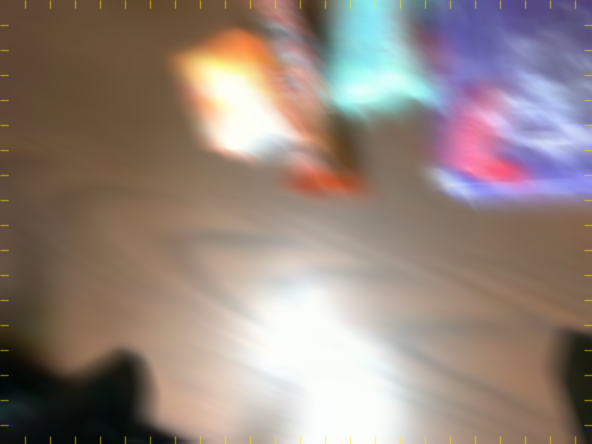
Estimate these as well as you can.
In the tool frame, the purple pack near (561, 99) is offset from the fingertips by 0.114 m right, 0.039 m up and 0.149 m forward.
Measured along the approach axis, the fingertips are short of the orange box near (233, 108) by 0.212 m.
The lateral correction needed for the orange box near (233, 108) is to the left.
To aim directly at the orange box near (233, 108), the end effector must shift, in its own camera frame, up.
